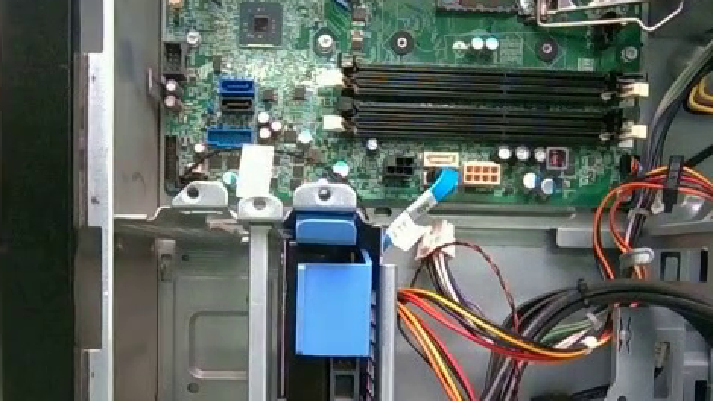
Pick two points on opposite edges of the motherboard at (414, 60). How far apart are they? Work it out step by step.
Real span ≈ 24.4 cm
Opposite edges: (163, 58), (641, 62)
Apparent span = √((641 − 163)² + (62 − 58)²) = 478 px
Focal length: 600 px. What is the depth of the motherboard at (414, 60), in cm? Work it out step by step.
Depth = focal length × real span / apparent span = 600 × 24.4 / 478 = 30.6 cm
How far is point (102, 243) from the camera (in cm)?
15.6
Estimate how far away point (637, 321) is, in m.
0.273
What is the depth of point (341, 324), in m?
0.169
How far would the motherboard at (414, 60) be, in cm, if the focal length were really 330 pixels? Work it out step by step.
Depth = focal length × real span / apparent span = 330 × 24.4 / 478 = 16.8 cm
